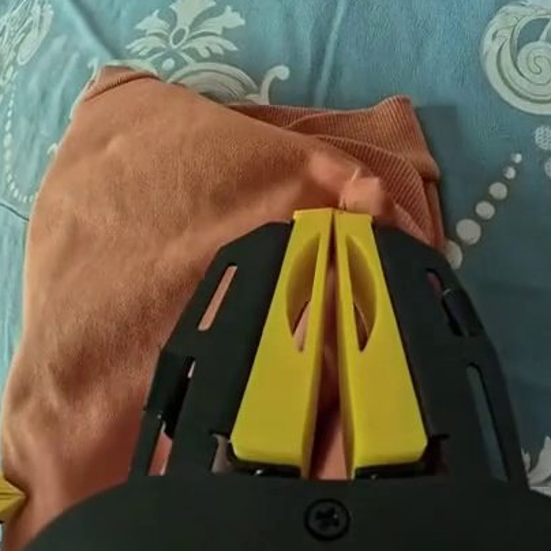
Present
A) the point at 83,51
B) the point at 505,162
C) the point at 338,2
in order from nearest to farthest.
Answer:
the point at 505,162
the point at 338,2
the point at 83,51

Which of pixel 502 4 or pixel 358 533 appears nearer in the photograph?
pixel 358 533

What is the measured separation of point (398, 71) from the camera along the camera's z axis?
9.20 inches

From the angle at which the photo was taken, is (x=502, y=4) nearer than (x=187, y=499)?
No

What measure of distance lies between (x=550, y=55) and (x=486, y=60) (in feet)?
0.16

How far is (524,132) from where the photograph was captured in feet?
0.65

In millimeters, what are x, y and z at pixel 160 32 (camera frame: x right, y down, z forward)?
(-121, -234, 322)

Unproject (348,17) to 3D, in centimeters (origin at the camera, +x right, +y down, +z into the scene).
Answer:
(5.3, -20.0, 25.0)

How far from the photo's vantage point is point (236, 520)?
5.1 cm

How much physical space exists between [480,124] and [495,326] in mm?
129

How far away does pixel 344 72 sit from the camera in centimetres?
24.9

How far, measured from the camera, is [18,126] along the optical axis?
404 millimetres

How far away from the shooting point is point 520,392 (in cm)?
19.0

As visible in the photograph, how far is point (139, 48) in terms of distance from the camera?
0.33 meters

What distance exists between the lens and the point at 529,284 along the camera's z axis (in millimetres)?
194

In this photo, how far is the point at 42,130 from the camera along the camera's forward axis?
37.9cm

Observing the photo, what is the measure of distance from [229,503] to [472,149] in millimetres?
235

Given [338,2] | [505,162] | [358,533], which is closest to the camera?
[358,533]

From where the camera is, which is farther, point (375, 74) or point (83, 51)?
point (83, 51)

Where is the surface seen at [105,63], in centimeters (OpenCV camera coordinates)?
(-18.7, -21.7, 34.8)

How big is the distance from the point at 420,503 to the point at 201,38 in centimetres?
36.3

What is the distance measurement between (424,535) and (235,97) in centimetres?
30.1

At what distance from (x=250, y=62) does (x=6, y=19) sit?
0.56 metres
